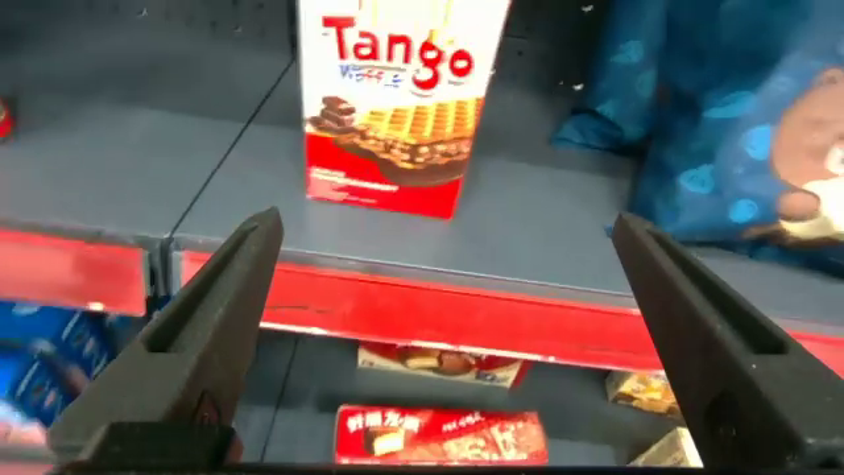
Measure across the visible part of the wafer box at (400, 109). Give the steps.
Real size ≈ 9.8 cm
Endpoints: (302, 109), (482, 109)
Size in the image = 482 - 302 = 180 px
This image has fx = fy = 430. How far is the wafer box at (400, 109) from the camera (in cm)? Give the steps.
Distance from the camera = focal length * real size / size in the image = 430 * 9.8 / 180 = 23.4 cm
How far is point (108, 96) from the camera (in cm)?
33.7
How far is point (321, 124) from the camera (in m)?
0.243
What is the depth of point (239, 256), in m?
0.100
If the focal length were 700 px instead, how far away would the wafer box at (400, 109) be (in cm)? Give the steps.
Distance from the camera = focal length * real size / size in the image = 700 * 9.8 / 180 = 38.1 cm
